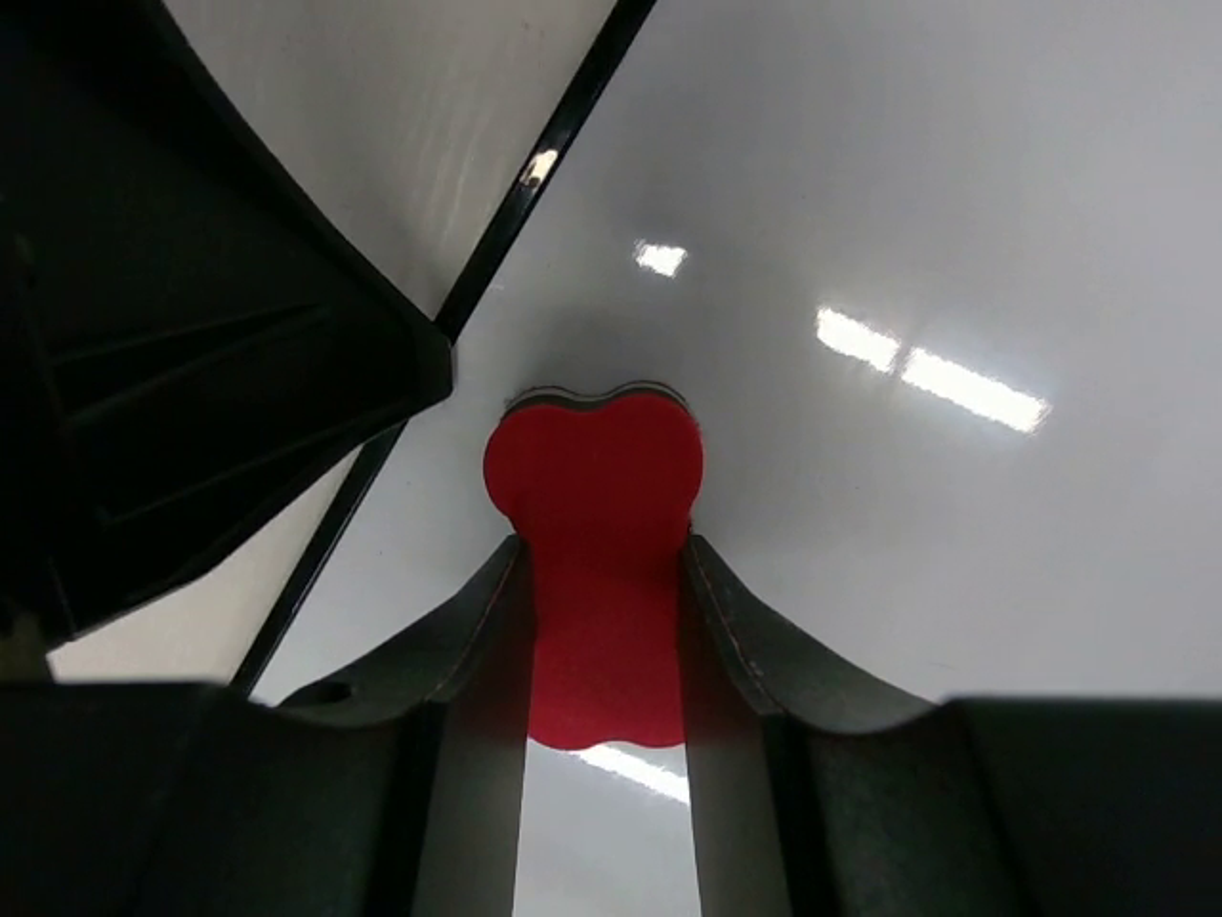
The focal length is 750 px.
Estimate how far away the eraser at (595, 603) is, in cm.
14.8
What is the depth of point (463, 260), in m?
0.14
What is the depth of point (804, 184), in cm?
12.9
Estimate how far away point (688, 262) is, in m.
0.14
